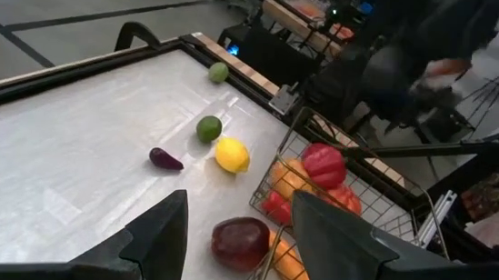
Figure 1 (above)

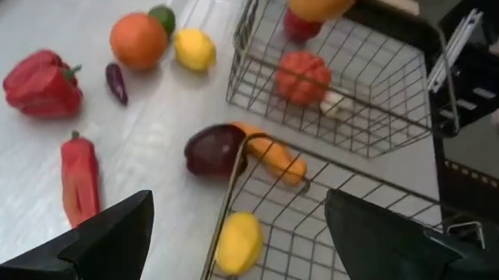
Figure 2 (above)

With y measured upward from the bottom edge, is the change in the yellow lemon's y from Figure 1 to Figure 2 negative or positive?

positive

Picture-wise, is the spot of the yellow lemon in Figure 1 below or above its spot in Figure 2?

below

